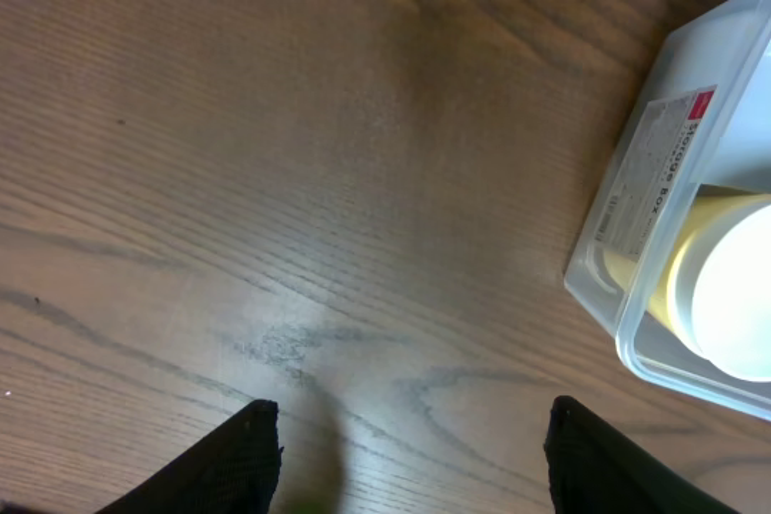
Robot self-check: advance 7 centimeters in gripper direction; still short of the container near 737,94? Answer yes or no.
Yes
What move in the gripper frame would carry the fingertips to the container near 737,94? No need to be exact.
It's 13 centimeters to the right, 5 centimeters up and 12 centimeters forward in the gripper's frame.
